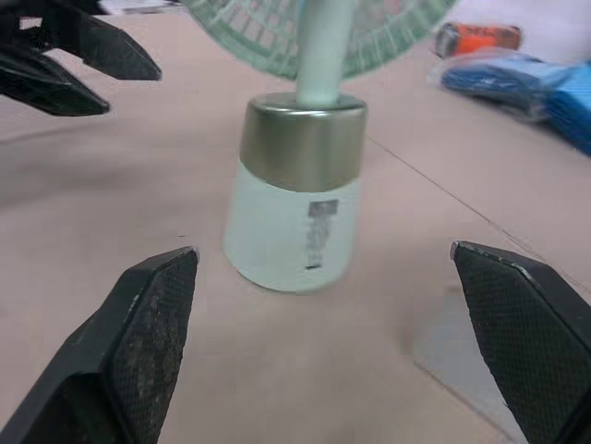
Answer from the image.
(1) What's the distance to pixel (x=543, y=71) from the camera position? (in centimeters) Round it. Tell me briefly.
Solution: I'd say 40 cm.
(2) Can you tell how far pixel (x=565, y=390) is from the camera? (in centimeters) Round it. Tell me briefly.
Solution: I'd say 6 cm.
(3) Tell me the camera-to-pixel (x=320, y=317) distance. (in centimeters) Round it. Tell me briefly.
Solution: The camera is 20 cm from pixel (x=320, y=317).
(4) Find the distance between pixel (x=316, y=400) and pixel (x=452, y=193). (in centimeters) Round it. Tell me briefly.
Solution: ~21 cm
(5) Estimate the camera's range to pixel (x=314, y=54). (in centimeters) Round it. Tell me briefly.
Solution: It's roughly 15 cm from the lens.
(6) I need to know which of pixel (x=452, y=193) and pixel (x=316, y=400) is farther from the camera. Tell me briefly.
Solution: The farther one is pixel (x=452, y=193).
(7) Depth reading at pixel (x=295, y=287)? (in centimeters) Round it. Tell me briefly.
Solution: 20 cm, roughly.
